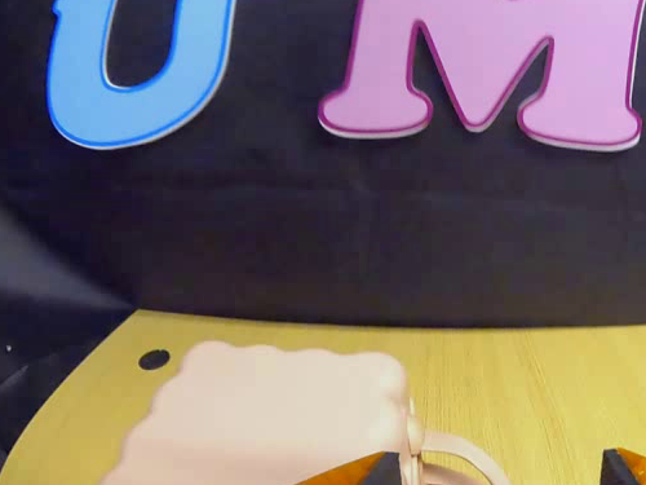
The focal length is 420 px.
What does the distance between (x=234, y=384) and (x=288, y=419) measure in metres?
0.063

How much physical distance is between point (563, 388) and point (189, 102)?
61.2 cm

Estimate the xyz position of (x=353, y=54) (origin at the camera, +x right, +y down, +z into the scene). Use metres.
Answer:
(0.013, -0.219, 0.395)

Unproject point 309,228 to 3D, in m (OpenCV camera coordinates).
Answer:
(-0.018, -0.020, 0.518)

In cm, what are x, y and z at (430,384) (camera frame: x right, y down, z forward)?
(12.7, 20.5, 48.4)

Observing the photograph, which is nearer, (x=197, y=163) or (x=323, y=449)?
(x=323, y=449)

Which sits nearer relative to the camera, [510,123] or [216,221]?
[510,123]

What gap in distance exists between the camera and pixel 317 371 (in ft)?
1.074

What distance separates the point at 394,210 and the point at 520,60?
0.240 meters

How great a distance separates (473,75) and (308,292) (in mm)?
379

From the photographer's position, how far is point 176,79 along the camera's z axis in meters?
0.437

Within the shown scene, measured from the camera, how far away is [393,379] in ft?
1.015

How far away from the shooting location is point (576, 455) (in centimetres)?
32.5

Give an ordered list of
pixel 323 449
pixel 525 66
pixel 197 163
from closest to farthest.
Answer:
pixel 323 449 < pixel 525 66 < pixel 197 163

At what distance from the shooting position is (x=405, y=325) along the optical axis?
1.910 ft

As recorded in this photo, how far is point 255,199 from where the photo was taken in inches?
20.04

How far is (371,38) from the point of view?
0.383 m

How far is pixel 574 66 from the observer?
1.134ft

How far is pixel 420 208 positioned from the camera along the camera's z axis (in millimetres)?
476

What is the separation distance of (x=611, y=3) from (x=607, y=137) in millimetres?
186

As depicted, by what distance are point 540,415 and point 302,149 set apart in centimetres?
44.9

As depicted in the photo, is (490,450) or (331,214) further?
(331,214)

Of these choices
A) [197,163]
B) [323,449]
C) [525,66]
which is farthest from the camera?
[197,163]
